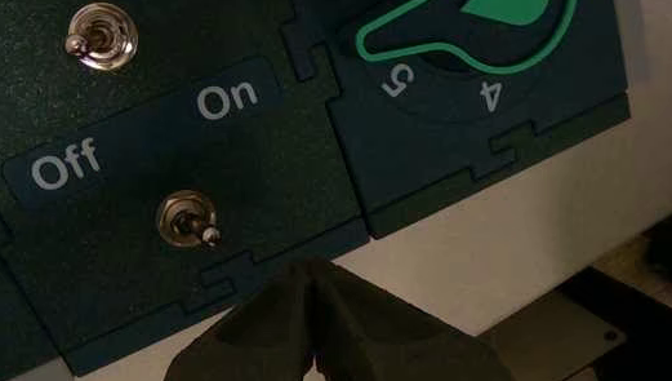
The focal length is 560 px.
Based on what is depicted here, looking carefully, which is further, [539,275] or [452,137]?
[539,275]

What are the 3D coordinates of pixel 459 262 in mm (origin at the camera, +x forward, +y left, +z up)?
(290, -61, -36)

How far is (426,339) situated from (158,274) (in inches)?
3.71

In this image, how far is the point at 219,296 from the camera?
0.552ft

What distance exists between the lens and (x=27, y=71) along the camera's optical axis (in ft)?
0.437

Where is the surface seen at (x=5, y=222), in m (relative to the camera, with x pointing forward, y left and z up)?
(0.141, 0.088, -0.009)

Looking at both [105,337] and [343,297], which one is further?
[105,337]

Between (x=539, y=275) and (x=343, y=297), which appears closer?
(x=343, y=297)

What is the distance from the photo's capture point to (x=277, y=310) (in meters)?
0.103

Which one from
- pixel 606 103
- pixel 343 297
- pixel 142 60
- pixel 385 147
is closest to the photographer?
pixel 343 297

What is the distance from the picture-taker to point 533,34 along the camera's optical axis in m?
0.157

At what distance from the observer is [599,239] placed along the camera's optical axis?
315 mm

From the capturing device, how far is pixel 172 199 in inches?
6.04

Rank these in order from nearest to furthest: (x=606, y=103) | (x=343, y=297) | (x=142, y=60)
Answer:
(x=343, y=297)
(x=142, y=60)
(x=606, y=103)

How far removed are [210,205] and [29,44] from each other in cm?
6.4

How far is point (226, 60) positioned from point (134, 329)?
8.4 cm

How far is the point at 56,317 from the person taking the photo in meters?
0.152

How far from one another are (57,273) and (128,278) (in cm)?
2.0

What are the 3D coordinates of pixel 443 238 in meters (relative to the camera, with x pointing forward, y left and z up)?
(0.281, -0.051, -0.023)

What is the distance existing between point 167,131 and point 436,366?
99 millimetres

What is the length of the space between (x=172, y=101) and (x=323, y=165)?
4.8 cm

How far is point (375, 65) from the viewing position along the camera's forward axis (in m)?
0.164

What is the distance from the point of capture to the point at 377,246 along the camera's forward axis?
0.888 ft
